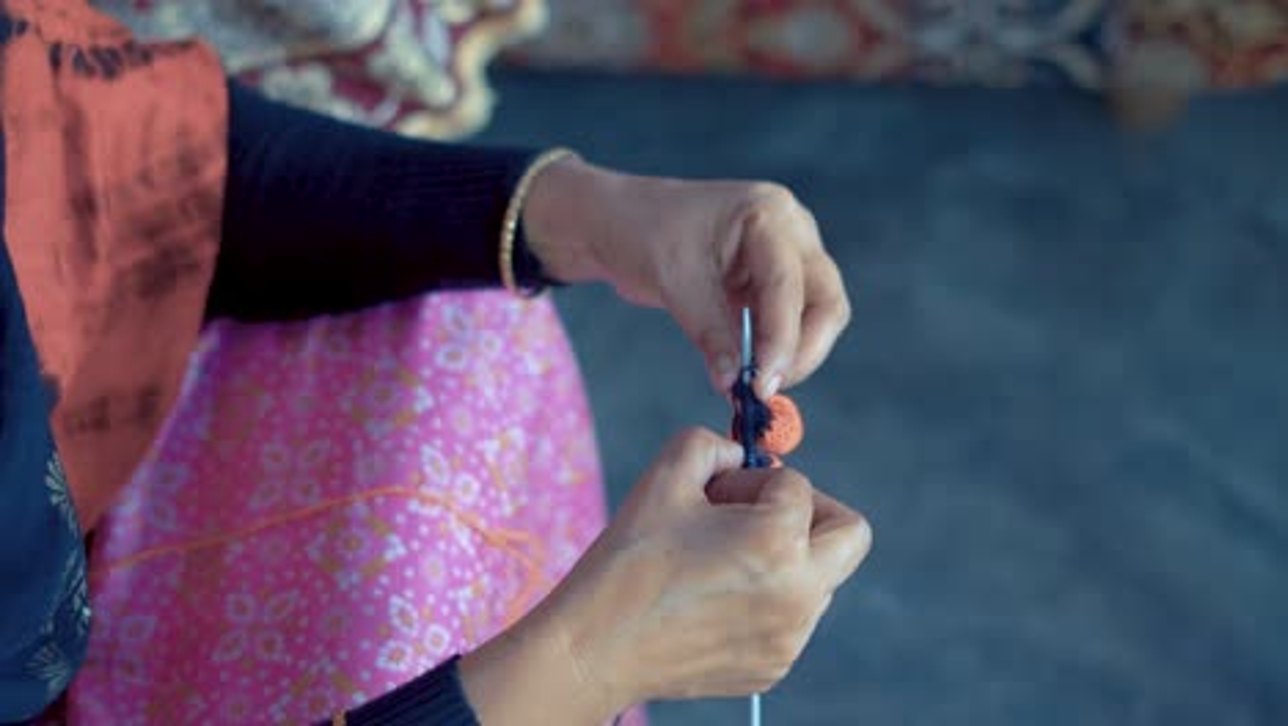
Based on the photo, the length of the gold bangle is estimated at 63 millimeters.
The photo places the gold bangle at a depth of 1074 millimeters.
